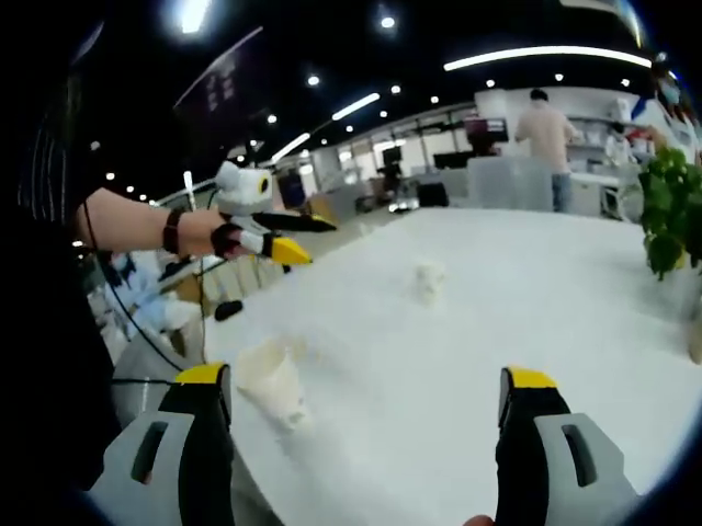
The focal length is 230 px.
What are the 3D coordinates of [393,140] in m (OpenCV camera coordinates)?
(0.689, -2.915, 4.796)

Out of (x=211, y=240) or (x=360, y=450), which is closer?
(x=360, y=450)

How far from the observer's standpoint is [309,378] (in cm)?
31.9

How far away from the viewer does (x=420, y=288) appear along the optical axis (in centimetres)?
41.8

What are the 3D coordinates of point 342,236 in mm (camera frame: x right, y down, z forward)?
(-381, -573, 4295)

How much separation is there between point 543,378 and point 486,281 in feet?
1.369

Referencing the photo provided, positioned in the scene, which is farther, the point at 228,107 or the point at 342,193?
the point at 342,193

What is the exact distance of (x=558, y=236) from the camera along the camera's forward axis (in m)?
0.538

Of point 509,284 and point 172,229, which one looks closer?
point 172,229

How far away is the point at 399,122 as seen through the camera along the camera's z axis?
15.074 feet

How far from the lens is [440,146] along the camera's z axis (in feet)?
15.110

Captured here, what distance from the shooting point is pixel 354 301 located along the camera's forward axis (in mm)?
505

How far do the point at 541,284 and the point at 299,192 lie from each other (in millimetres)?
5405

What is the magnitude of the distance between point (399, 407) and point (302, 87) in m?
4.192

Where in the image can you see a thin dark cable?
(147, 340)

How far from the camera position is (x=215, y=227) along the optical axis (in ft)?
0.915

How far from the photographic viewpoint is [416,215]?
1135mm

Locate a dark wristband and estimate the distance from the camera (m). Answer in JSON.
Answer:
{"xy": [170, 231], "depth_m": 0.243}

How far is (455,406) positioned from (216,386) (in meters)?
0.250
